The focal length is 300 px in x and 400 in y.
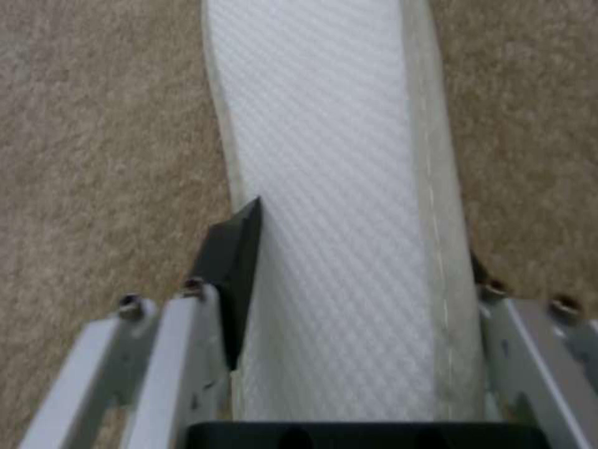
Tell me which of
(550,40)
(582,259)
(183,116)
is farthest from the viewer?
(183,116)

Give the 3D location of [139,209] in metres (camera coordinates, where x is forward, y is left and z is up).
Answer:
(0.139, 0.075, 0.005)

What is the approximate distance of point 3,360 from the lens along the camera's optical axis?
13.0cm

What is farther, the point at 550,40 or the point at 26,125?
the point at 26,125

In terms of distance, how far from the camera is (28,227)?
5.96 inches

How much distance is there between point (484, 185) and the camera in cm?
10.8

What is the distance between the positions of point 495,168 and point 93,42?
230 mm

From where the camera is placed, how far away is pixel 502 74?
119mm

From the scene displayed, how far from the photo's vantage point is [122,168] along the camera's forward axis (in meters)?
0.149

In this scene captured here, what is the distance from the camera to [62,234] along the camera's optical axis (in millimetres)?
145

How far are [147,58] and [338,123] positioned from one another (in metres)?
0.121

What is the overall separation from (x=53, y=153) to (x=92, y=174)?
1.35 inches

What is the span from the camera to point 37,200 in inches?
6.14

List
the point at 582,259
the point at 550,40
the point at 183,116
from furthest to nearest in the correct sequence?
the point at 183,116 → the point at 550,40 → the point at 582,259

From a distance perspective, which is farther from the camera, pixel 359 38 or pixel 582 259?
pixel 359 38

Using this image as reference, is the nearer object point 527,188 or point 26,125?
point 527,188

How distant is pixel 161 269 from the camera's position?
0.127 m

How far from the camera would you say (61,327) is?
129 millimetres

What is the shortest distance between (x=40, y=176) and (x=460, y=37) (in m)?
0.218

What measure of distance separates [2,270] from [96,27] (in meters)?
0.123

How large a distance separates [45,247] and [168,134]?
0.072 meters

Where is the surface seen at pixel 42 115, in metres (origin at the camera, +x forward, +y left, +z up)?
(0.177, 0.154, 0.049)

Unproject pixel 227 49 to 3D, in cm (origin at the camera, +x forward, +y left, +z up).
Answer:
(15.8, 3.8, 6.9)
